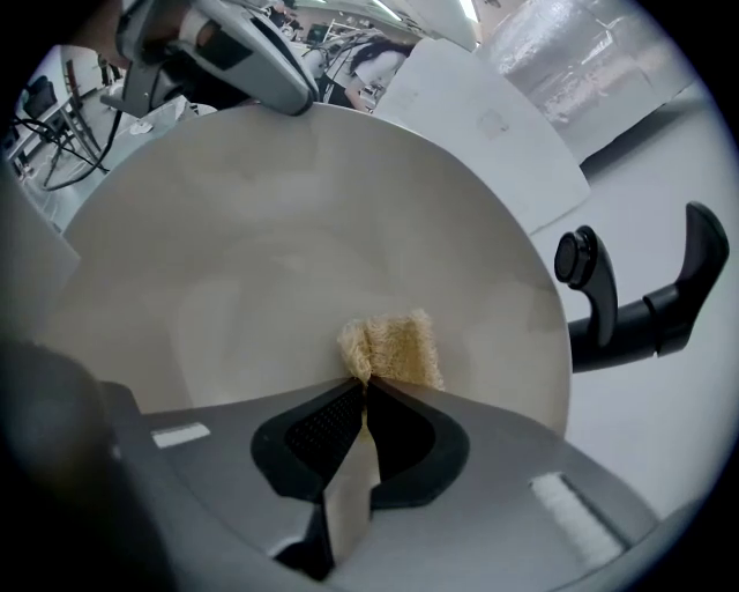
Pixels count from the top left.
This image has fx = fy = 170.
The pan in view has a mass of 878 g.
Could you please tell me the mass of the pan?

The pan has a mass of 878 g.

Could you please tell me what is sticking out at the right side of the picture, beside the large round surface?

A black handle

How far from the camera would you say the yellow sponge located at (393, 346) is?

11.8 cm

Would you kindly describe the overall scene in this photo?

A gripper is holding a rough, tan piece of scrubbing material against the inside of a large, light-coloured pan. Another mechanical gripper or device is visible at the upper left. The background looks like an indoor workspace with tables, cables and a person.

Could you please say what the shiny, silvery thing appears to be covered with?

Foil-like material

